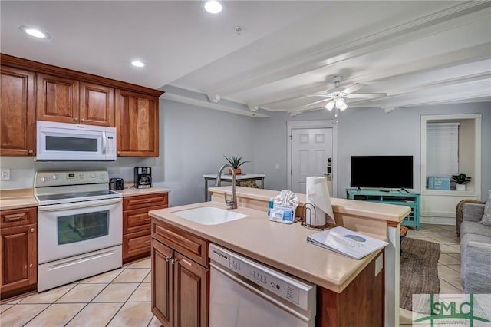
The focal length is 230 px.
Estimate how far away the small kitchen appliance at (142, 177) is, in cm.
326.2
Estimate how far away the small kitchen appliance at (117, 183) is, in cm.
300.8
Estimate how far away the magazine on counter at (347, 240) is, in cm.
111.7
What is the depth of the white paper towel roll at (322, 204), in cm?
138.3
